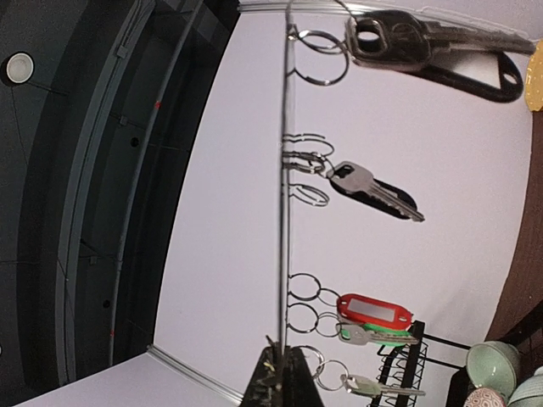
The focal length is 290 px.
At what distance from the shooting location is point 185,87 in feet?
9.37

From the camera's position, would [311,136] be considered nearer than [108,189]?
Yes

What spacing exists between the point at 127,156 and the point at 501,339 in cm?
293.9

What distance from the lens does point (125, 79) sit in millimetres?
2234

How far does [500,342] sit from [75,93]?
2.81 metres

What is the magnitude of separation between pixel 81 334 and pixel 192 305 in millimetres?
2458

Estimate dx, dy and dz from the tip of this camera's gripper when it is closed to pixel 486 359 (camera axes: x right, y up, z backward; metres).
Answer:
(0.362, -0.208, -0.270)

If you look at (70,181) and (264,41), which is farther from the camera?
(70,181)

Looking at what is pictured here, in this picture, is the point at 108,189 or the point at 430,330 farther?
the point at 108,189

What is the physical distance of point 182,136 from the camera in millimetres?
2821

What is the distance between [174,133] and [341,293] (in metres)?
2.73

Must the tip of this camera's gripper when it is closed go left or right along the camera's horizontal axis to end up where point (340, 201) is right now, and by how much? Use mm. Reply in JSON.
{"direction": "right", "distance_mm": 149}

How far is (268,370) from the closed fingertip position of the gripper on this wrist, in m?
0.02

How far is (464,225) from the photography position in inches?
22.90

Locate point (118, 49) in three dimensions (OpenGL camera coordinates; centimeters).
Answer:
(-129.7, 130.2, -178.9)

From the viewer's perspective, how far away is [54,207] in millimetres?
1819

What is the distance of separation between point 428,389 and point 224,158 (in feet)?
2.82

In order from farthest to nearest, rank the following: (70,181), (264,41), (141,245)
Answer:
(141,245), (70,181), (264,41)

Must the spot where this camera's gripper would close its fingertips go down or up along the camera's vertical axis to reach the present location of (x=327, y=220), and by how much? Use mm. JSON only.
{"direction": "up", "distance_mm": 31}

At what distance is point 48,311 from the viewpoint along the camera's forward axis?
1.85 metres

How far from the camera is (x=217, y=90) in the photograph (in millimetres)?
843

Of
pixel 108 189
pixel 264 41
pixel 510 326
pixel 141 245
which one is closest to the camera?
pixel 510 326

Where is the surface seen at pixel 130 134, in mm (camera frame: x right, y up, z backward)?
(-1456, 752, -2454)

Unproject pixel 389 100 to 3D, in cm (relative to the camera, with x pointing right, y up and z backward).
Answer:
(28.1, 28.7, -66.2)

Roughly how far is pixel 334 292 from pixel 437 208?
0.33 meters

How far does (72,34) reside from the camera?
1.66m

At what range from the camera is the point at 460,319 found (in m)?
0.57
